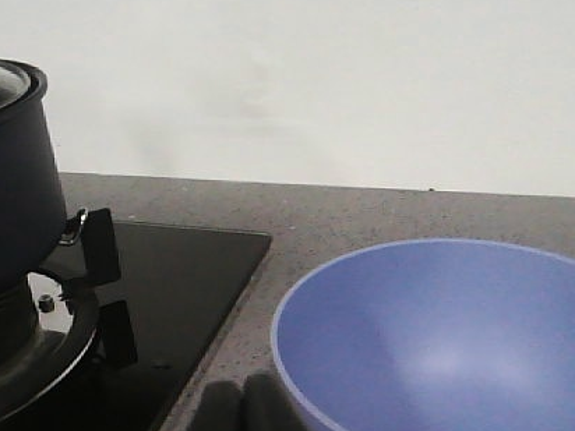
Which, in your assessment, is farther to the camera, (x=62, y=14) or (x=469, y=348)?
(x=62, y=14)

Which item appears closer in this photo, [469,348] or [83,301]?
[469,348]

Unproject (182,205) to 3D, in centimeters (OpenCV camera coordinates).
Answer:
(-8.6, -0.8, 55.5)

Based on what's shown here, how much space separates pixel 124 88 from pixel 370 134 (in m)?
0.22

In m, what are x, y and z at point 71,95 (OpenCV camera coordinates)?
(-0.195, -0.108, 0.613)

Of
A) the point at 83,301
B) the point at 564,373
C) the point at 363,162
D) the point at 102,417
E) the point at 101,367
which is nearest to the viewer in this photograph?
the point at 564,373

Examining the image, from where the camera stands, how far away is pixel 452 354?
0.33 meters

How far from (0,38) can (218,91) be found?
0.20m

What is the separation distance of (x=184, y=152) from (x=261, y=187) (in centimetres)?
8.4

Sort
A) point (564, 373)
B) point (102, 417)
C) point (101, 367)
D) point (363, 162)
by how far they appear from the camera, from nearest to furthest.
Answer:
point (564, 373) → point (102, 417) → point (101, 367) → point (363, 162)

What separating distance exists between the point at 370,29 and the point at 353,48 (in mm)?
18

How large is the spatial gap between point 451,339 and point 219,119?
329 millimetres

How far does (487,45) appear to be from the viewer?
20.45 inches

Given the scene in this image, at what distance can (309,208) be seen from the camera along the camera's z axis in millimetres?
536

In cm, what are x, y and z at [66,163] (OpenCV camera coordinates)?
(-21.2, -5.0, 64.8)

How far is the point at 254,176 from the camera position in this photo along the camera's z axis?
60.8cm

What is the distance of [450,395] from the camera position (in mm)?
320

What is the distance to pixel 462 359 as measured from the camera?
0.33 m

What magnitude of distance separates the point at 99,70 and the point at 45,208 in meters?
0.29

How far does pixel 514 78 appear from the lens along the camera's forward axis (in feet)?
1.72

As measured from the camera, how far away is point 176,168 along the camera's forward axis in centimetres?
62.2

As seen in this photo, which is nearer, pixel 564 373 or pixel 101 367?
pixel 564 373

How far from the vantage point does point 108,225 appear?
1.319ft
